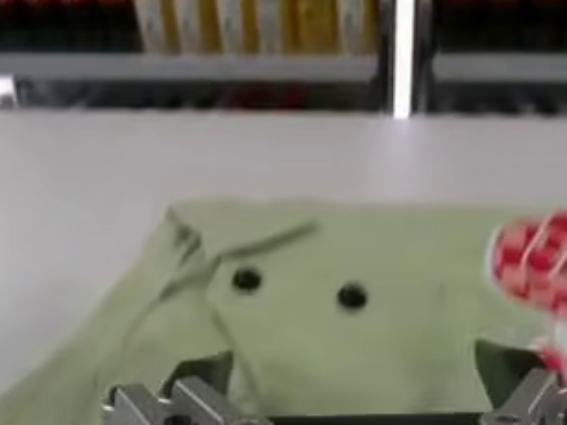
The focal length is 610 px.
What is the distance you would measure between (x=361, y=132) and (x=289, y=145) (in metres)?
0.068

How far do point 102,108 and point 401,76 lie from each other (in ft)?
2.356

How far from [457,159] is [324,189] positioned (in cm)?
11.6

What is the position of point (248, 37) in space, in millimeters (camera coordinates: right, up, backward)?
(-59, 310, -1110)

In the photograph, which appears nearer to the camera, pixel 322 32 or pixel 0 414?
pixel 0 414

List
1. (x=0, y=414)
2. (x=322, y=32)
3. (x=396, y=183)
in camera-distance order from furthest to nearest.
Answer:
(x=322, y=32)
(x=396, y=183)
(x=0, y=414)

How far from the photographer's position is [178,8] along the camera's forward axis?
110.9 centimetres

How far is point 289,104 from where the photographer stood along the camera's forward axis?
1.246 m

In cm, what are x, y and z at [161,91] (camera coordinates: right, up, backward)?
(-27.1, 27.3, -142.5)

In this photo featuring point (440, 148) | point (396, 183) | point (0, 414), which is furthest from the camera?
point (440, 148)

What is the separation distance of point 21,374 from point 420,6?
814 mm

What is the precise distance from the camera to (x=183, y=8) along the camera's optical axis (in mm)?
1107

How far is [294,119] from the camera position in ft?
1.914

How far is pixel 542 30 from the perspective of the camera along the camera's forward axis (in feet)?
3.326

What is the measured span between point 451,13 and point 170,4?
494mm

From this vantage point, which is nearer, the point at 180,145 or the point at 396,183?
the point at 396,183

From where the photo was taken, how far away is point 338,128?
21.75 inches

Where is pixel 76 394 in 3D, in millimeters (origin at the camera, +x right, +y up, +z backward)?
(-89, -79, -274)

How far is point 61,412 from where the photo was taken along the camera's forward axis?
10.23 inches

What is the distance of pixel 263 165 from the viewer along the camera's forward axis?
490mm

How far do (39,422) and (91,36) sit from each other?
1.032 m

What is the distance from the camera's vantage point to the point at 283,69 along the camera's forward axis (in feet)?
3.588

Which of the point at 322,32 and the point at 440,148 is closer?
the point at 440,148
